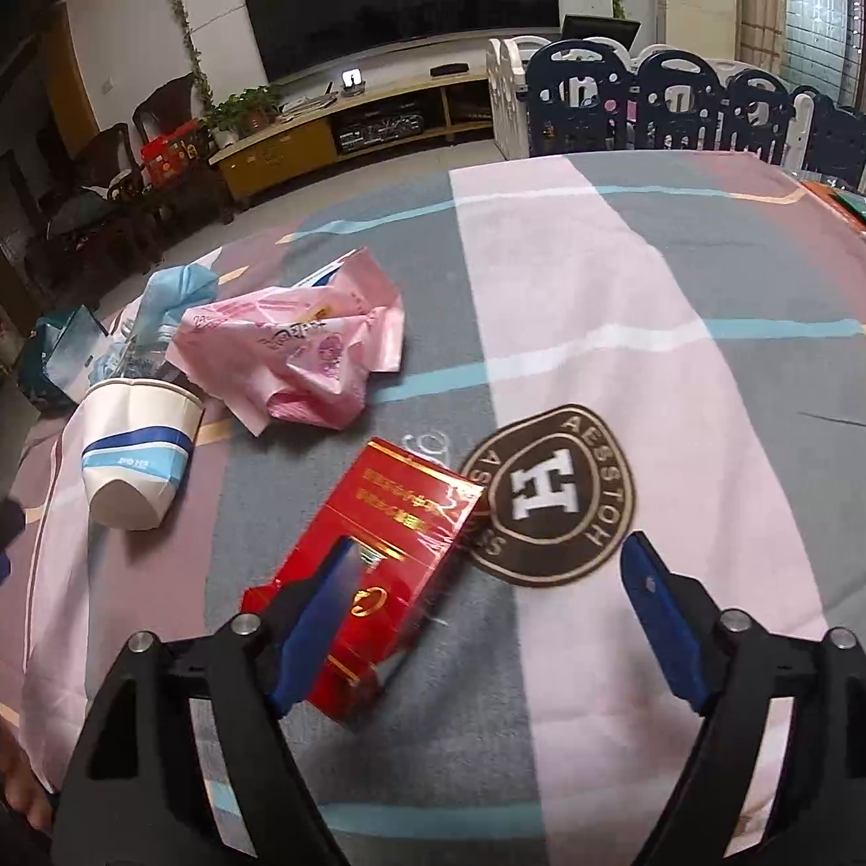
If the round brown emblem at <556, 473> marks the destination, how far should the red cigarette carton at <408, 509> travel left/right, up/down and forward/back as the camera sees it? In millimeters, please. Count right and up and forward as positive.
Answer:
+57, +12, +19
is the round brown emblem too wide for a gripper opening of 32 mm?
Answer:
yes
